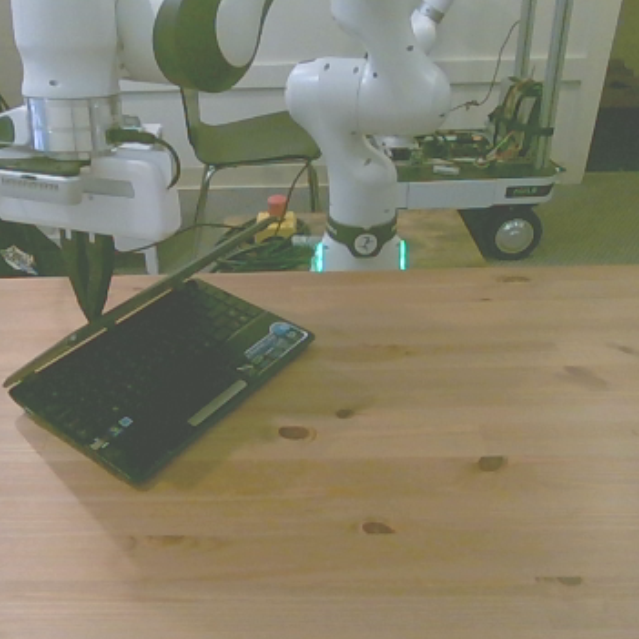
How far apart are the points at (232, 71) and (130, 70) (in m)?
0.106
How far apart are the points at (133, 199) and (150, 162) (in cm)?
3.7
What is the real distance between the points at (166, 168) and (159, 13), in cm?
12.9
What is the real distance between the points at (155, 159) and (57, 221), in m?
0.125
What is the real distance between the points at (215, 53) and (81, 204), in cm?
18.7
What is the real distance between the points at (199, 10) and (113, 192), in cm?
17.3
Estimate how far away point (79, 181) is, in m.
0.660
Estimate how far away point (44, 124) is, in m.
0.618
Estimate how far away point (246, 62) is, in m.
0.634
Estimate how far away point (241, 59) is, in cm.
62.4
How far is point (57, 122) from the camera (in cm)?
61.5
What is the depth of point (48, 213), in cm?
68.6
